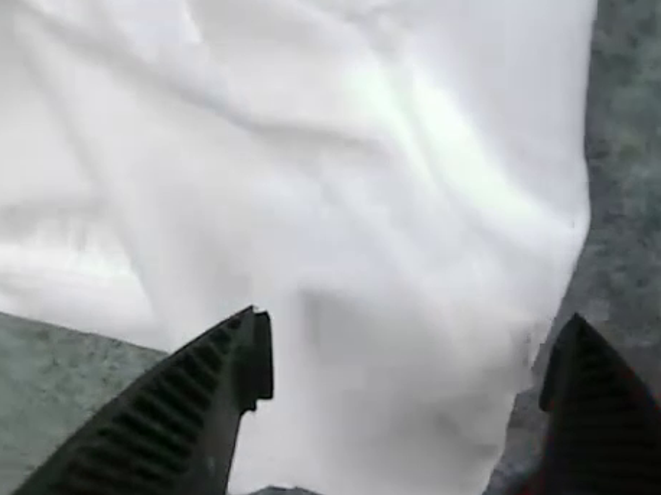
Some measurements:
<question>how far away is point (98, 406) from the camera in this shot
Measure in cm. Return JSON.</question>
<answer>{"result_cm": 18.2}</answer>
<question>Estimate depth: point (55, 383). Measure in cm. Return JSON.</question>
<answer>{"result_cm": 17.8}</answer>
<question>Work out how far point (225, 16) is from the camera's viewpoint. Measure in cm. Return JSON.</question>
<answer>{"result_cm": 12.2}</answer>
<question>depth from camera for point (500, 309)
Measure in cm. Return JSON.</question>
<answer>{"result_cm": 14.8}</answer>
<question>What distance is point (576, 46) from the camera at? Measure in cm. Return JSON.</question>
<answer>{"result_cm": 12.2}</answer>
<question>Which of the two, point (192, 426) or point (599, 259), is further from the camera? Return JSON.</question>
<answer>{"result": "point (599, 259)"}</answer>
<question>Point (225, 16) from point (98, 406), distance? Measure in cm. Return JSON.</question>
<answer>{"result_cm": 11.5}</answer>
